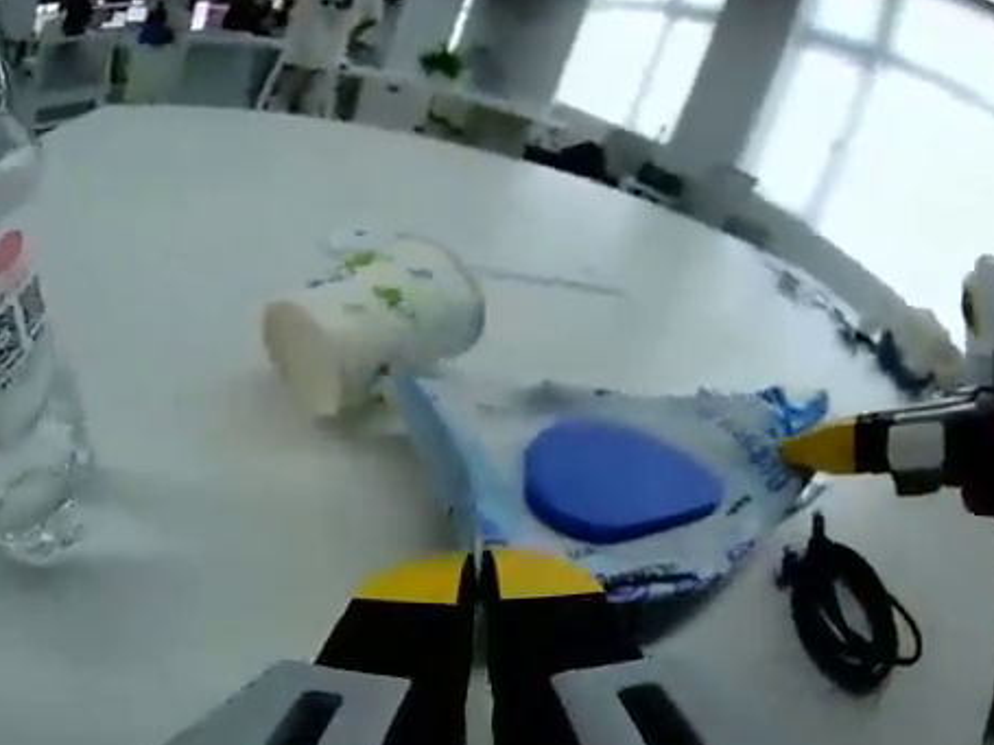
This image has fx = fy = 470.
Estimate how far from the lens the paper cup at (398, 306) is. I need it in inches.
7.3 inches
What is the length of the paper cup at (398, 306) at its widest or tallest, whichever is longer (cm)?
9.7 centimeters
